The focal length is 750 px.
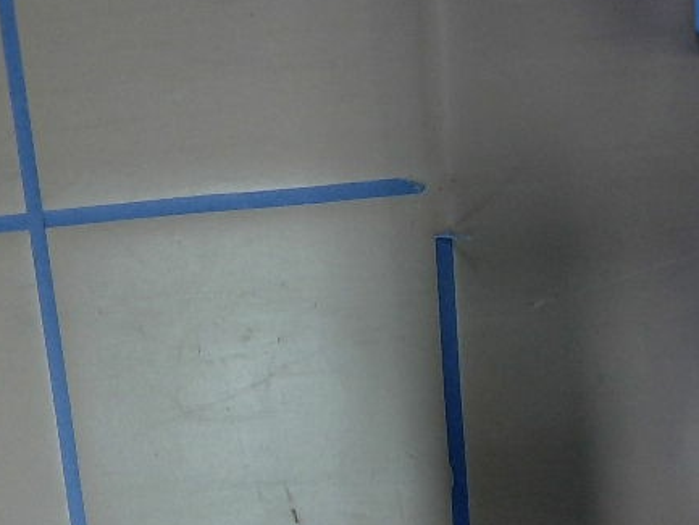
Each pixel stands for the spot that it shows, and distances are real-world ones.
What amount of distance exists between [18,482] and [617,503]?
0.370 m

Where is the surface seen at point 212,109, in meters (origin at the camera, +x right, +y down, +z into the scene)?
(-0.079, -0.088, 0.436)

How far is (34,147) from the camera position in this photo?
44.4cm

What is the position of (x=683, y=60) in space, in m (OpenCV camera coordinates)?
(0.183, -0.110, 0.418)

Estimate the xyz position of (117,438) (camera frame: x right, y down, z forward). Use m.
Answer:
(-0.144, 0.109, 0.456)

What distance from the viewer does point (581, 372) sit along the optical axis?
435 mm

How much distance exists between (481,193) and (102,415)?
0.266 metres

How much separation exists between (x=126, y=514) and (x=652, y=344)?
33.6cm

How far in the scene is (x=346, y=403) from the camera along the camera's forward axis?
44.5 cm

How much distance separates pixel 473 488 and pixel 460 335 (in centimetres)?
9.5

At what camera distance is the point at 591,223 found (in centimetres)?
42.8

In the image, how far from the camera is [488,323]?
43.6 cm

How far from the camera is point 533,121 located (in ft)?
1.397

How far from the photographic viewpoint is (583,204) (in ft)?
1.403

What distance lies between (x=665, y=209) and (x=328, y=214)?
0.627 feet

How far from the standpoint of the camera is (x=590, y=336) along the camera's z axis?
1.422 ft

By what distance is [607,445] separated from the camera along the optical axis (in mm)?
438

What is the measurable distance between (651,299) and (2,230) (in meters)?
0.384
